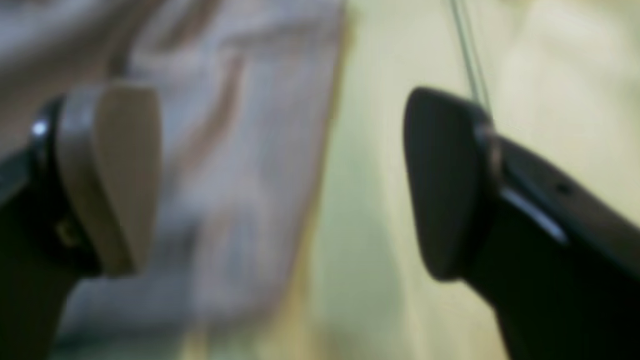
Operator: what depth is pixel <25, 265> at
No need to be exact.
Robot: 7 cm.
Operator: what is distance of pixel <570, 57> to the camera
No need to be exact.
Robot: 29 cm.
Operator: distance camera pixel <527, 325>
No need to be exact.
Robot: 7 cm.
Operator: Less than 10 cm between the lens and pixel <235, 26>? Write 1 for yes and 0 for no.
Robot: 0
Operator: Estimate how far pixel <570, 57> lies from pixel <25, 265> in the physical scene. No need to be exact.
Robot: 31 cm.
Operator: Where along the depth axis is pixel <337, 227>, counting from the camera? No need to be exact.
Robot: 21 cm.
